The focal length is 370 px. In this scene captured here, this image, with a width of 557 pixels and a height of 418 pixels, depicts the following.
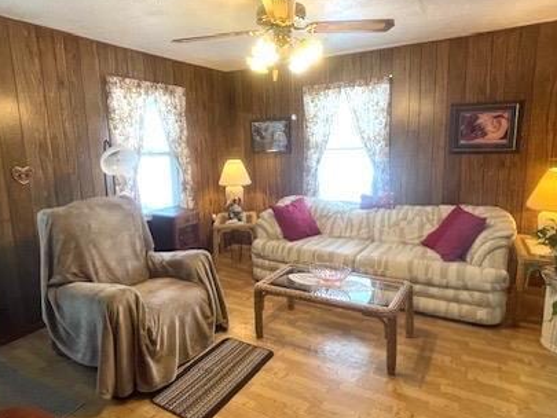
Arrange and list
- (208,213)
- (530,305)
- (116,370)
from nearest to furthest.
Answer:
(116,370)
(530,305)
(208,213)

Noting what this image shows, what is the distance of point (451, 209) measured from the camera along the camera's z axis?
3.37 meters

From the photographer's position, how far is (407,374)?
7.46ft

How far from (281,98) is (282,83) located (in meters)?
0.17

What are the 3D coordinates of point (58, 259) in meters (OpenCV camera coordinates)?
(-1.40, 0.32, 2.34)

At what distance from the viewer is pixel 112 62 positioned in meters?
3.30

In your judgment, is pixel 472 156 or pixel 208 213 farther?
pixel 208 213

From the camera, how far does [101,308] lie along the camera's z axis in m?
2.03

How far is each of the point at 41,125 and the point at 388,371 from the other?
303 centimetres

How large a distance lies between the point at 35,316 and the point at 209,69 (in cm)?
311

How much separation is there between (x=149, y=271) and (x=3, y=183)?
3.97ft

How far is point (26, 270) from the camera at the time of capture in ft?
9.22

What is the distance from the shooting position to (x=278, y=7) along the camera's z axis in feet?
6.74

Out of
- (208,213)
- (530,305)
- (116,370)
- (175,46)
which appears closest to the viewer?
(116,370)

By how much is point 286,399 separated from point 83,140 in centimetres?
260

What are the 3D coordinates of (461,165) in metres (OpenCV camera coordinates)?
(1.72, -0.41, 3.51)

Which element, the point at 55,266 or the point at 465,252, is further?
the point at 465,252

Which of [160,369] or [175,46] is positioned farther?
[175,46]

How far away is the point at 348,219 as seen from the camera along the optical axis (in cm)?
380

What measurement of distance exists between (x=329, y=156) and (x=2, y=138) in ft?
9.81

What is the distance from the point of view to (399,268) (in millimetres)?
3010

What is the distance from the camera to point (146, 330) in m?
2.11

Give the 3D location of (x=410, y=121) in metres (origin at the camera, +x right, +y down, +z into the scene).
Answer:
(1.30, -0.87, 3.67)
